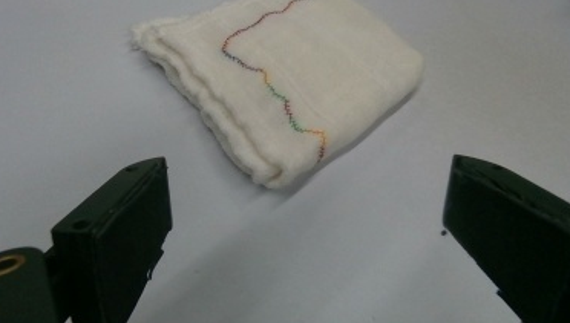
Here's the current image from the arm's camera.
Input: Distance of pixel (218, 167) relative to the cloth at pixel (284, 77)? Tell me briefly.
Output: Going straight from the cloth at pixel (284, 77) to pixel (218, 167) covers 6.6 cm.
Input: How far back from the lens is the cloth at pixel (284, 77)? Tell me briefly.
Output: The cloth at pixel (284, 77) is at a depth of 19.1 cm.
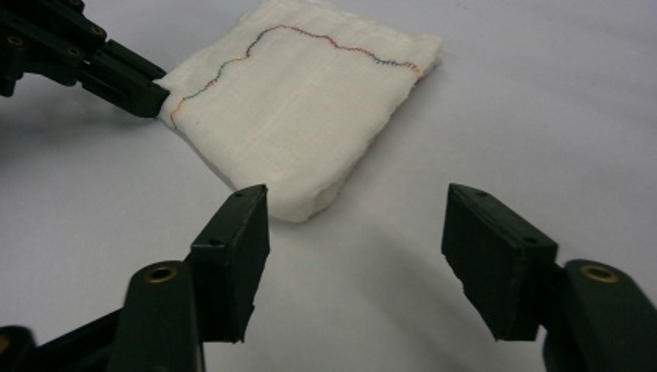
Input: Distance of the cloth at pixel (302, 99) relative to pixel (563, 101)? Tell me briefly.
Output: Going straight from pixel (563, 101) to the cloth at pixel (302, 99) covers 13.3 cm.
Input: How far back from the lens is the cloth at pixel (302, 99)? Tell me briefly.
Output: The cloth at pixel (302, 99) is at a depth of 17.7 cm.
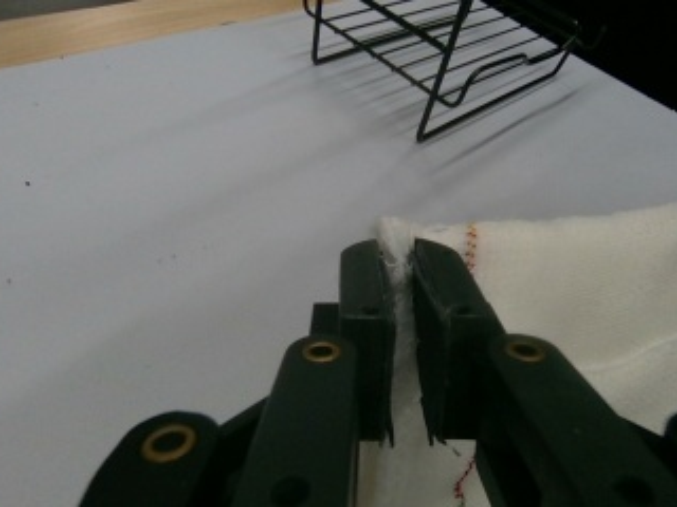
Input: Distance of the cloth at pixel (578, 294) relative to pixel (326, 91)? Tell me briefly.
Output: Going straight from pixel (326, 91) to the cloth at pixel (578, 294) covers 24.9 cm.
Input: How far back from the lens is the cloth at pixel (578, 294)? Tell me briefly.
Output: The cloth at pixel (578, 294) is at a depth of 11.6 cm.
